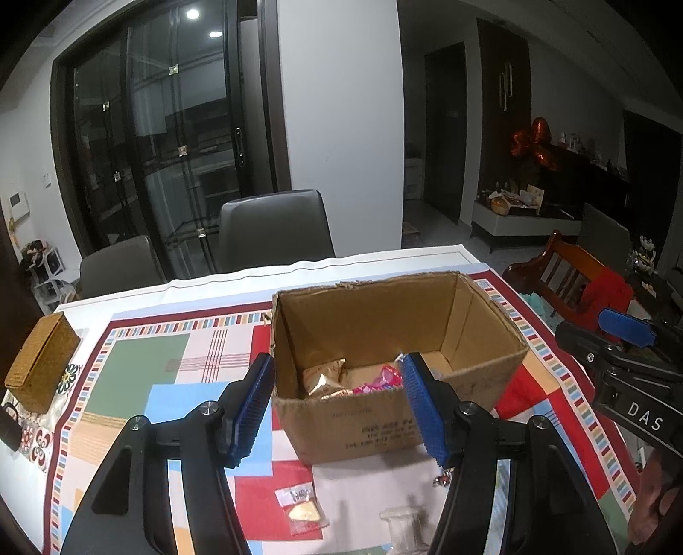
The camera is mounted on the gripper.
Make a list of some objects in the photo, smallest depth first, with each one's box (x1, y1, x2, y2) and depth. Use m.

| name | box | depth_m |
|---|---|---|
| gold snack packet | [308, 374, 352, 399] | 0.299 |
| cardboard box | [272, 272, 528, 464] | 0.306 |
| gold snack packet | [302, 358, 345, 395] | 0.321 |
| black leather chair | [218, 190, 335, 273] | 0.859 |
| red foil balloon | [511, 129, 531, 158] | 1.715 |

